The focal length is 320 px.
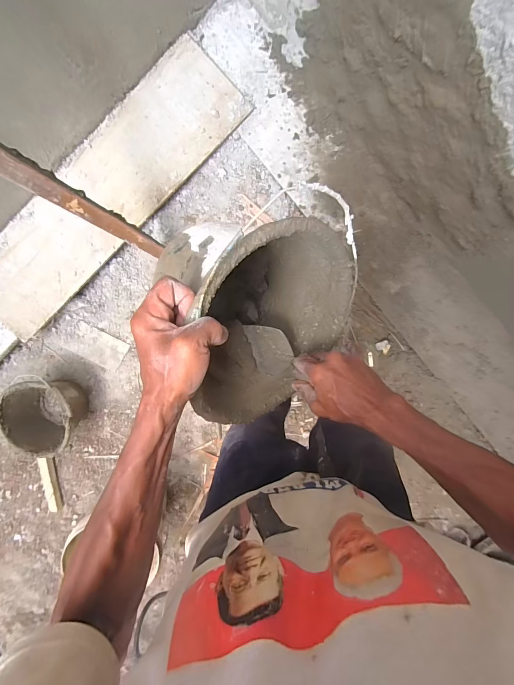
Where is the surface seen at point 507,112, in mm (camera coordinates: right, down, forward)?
(527, -484, 672)

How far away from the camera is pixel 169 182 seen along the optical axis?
122.6 cm

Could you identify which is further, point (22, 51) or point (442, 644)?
point (22, 51)

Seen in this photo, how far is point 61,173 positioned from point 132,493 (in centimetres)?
133.5

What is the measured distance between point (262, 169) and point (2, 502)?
1.901 meters

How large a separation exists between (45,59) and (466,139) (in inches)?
45.25

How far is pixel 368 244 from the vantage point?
1.195 m

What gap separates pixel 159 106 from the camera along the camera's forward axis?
1182mm

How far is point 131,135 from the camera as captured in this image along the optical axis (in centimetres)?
119.8

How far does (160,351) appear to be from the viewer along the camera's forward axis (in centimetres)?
29.5

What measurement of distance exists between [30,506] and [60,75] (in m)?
1.734

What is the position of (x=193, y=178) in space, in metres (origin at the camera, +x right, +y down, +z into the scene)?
(-0.254, -0.651, 1.271)

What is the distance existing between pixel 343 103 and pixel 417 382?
1063 mm

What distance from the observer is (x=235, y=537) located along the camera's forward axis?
279mm

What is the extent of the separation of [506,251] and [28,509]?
2.166 metres

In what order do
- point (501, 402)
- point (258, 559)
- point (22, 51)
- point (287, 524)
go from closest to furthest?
point (258, 559), point (287, 524), point (22, 51), point (501, 402)

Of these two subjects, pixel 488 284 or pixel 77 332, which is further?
pixel 77 332

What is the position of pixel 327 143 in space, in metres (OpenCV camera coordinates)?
(0.258, -0.733, 1.174)

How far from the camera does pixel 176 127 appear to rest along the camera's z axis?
3.876 feet

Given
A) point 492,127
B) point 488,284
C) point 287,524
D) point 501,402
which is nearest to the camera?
point 287,524

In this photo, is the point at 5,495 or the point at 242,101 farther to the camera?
the point at 5,495

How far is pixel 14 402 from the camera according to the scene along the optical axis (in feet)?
4.254

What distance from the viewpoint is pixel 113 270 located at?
1346 mm
